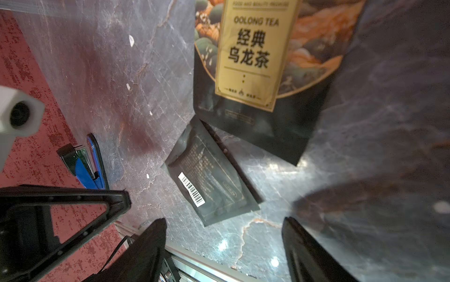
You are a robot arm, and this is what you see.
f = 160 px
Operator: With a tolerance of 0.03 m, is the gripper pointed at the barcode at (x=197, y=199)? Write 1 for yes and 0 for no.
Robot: 0
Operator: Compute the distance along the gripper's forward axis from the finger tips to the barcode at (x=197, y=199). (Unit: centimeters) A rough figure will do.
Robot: 5 cm.
